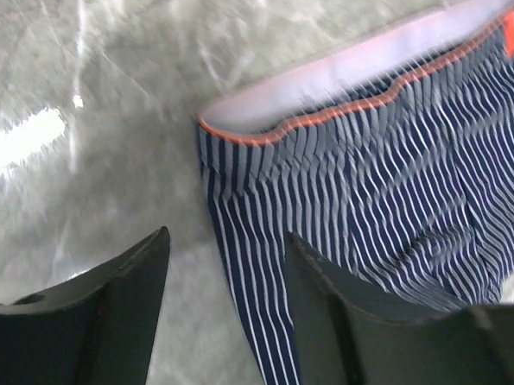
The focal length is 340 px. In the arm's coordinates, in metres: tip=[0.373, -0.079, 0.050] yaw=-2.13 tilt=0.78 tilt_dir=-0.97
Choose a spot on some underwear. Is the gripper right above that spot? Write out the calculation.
Underwear: pixel (379, 161)
Where the gripper would land: (202, 217)
Error right in the picture ≈ 0.121 m
Error up in the picture ≈ 0.029 m
Picture right, in the arm's axes = (cos(yaw), sin(yaw)) = (cos(-2.13), sin(-2.13)) = (-0.531, -0.848)
Picture up, in the arm's axes = (-sin(yaw), cos(yaw)) = (0.848, -0.531)
Move = error right × picture right + error up × picture up = 0.121 × (-0.531, -0.848) + 0.029 × (0.848, -0.531) = (-0.040, -0.118) m
Goal = tip + move = (0.373, -0.079) + (-0.040, -0.118) = (0.333, -0.197) m
Length of the move = √((-0.040)² + (-0.118)²) = 0.125 m
Lined up (within 0.02 m)? 0.125 ≥ 0.02, so no
